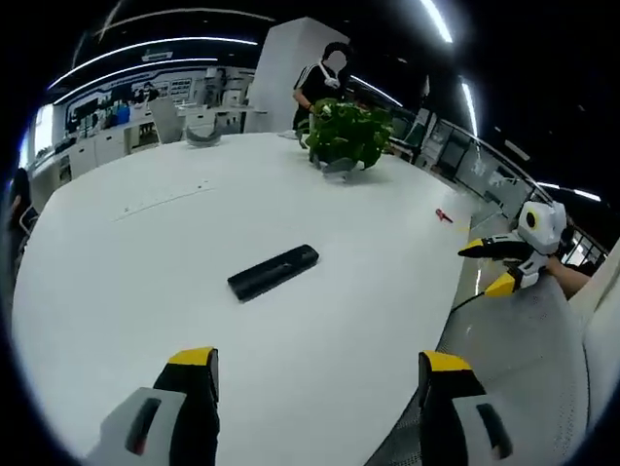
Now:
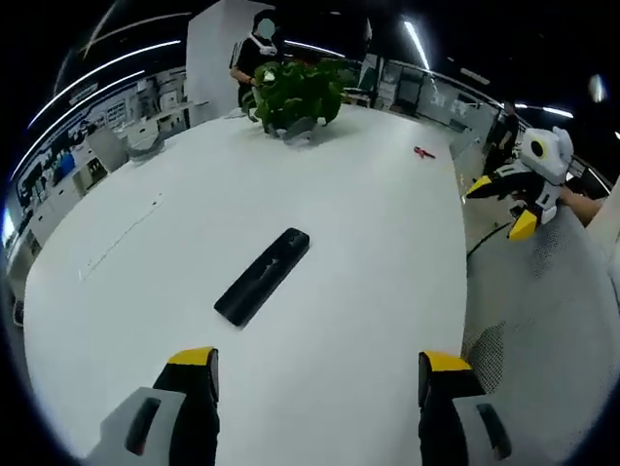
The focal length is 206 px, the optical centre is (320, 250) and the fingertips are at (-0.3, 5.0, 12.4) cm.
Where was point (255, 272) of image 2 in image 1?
[268, 266]
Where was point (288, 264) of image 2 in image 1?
[296, 270]
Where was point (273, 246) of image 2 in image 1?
[287, 253]
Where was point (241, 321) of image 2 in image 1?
[246, 296]
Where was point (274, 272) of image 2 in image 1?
[284, 272]
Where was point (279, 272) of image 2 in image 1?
[288, 273]
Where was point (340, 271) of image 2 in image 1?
[336, 288]
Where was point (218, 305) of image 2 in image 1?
[231, 279]
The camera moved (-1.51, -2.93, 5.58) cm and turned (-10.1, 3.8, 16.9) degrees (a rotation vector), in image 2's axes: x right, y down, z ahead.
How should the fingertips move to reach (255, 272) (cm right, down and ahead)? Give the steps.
Match in image 1: (268, 266)
Lens distortion: small
Corrected for the turn = (268, 266) rotated by (10.1, -3.8, -16.9) degrees = (255, 247)
Disparity in y = 247 − 272 = -25 px
Pixels from centre = 247 − 250 = -3 px
Depth = (focal length × move down − pixels from centre × move ahead) ÷ disparity = (206 × (-2.93) − (-3) × 5.58) ÷ (-25) = (-603.58 − (-16.74)) ÷ (-25) = -586.84 ÷ (-25) = 23.5 cm
Right of the camera ≈ -7.6 cm
Down from the camera ≈ 2.6 cm
Offset = (right, down, depth) − fingertips = (-7.6, 2.6, 23.5) − (-0.3, 5.0, 12.4) = (-7.3, -2.4, 11.1) cm
Between the fingers? no
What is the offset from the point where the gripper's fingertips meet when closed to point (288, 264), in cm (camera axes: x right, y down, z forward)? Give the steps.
Match in image 1: (296, 270)
Lens distortion: small
Corrected for the turn = (296, 270) rotated by (10.1, -3.8, -16.9) degrees = (284, 242)
Disparity in y = 242 − 264 = -22 px
Pixels from centre = 242 − 250 = -8 px
Depth = (focal length × move down − pixels from centre × move ahead) ÷ disparity = (206 × (-2.93) − (-8) × 5.58) ÷ (-22) = (-603.58 − (-44.64)) ÷ (-22) = -558.94 ÷ (-22) = 25.4 cm
Right of the camera = (x − centre x) × depth ÷ focal length = (288 − 320) × 25.4 ÷ 206 = -3.9 cm
Down from the camera = (y − centre y) × depth ÷ focal length = (264 − 250) × 25.4 ÷ 206 = 1.7 cm
Offset = (right, down, depth) − fingertips = (-3.9, 1.7, 25.4) − (-0.3, 5.0, 12.4) = (-3.6, -3.3, 13.0) cm
Between the fingers? no
